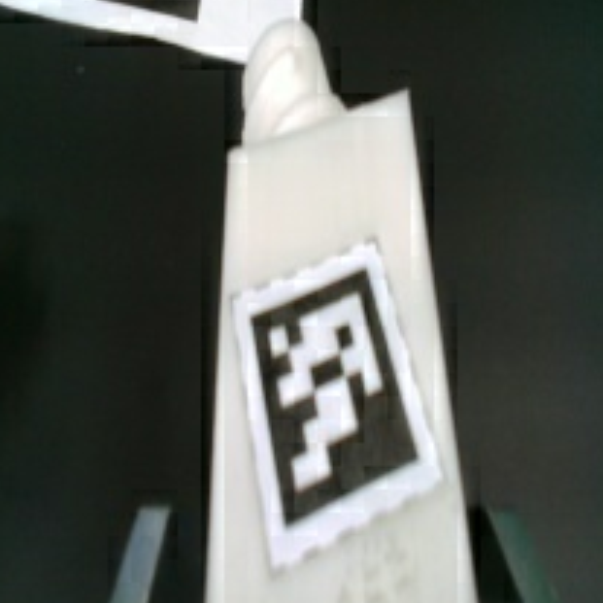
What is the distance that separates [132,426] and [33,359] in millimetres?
39

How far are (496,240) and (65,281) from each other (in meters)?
0.178

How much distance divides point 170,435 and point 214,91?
0.095 meters

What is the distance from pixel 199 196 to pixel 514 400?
0.135m

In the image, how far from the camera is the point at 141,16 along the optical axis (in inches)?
8.68

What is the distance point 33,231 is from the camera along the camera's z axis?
17.9cm

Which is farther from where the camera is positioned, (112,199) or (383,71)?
(383,71)

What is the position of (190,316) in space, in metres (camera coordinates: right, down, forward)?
(-0.042, 0.003, 0.176)

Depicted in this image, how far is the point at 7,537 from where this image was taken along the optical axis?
14.5cm

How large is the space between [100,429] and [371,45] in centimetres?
16.1

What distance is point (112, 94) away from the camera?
0.204m

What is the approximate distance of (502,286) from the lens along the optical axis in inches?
7.75

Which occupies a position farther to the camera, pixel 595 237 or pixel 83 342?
pixel 595 237

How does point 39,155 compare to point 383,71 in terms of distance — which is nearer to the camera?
point 39,155

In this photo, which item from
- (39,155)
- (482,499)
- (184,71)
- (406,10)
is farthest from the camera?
(406,10)

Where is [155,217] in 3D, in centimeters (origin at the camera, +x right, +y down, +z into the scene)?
(-5.9, -1.9, 18.8)

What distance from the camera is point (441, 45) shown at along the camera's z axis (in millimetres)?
236

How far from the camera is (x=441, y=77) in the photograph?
0.230 metres

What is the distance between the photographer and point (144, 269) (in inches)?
7.08

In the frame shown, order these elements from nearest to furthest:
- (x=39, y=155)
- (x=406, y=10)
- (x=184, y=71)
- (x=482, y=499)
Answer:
(x=482, y=499) < (x=39, y=155) < (x=184, y=71) < (x=406, y=10)

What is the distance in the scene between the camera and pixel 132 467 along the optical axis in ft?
0.513

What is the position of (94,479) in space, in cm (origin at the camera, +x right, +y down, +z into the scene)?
(-6.9, 3.3, 15.4)

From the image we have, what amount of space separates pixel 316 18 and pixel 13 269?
151 millimetres
